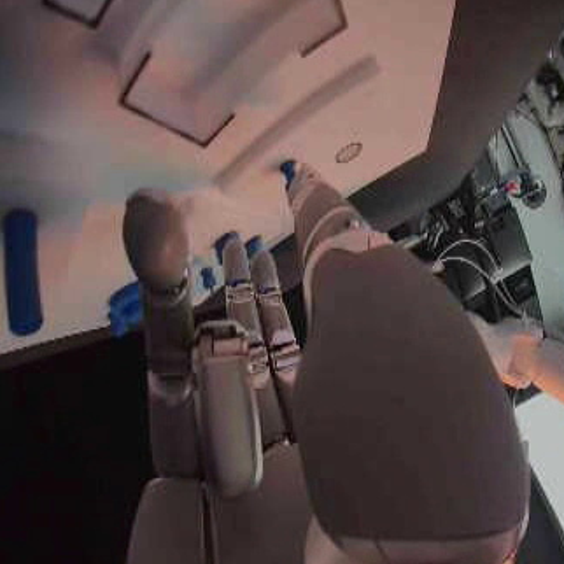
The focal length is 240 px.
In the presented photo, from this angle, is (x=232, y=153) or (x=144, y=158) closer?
(x=144, y=158)

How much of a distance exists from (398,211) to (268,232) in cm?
32.2

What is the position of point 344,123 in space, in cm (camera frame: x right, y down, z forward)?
(3.7, -8.2, 13.5)

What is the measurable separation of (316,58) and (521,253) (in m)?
1.75

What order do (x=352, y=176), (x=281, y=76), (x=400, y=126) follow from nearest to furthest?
(x=281, y=76) → (x=400, y=126) → (x=352, y=176)

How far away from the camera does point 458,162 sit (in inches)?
11.52

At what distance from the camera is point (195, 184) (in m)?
0.14

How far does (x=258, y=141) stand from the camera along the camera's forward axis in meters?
0.13

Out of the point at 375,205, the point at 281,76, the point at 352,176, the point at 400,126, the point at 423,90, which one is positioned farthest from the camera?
the point at 375,205

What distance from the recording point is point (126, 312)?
214mm

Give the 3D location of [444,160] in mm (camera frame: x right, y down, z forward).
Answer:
(222, -145, 267)

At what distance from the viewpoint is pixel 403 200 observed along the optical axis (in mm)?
380

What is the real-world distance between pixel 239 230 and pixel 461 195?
0.63m

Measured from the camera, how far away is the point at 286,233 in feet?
0.93

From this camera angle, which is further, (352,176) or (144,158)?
(352,176)

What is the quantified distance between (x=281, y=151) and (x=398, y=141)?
4.69 inches

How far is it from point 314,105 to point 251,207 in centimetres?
8.7

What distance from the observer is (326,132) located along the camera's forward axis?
0.446ft

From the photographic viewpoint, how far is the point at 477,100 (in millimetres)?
148

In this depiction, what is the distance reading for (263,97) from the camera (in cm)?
10.2

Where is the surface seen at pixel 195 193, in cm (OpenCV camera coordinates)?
(-5.6, -4.5, 14.4)

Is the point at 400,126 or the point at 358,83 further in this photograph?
the point at 400,126
